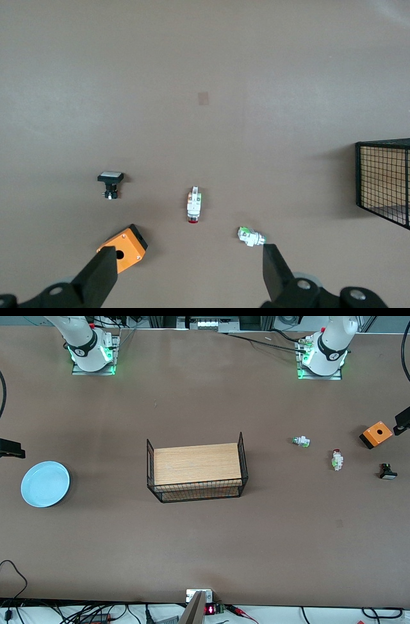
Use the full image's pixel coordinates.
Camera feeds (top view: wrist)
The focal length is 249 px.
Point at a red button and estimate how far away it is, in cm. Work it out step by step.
Pixel: (194, 205)
Edges: (193, 223), (195, 186)
Span in the image = √((195 − 193)² + (223 − 186)²) = 37 px
True span ≈ 8.4 cm
Distance = focal length × true span ÷ span in the image = 249 × 8.4 ÷ 37 = 56.5 cm
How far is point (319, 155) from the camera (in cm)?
59.2
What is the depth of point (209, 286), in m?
0.622
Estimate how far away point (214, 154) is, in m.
0.589
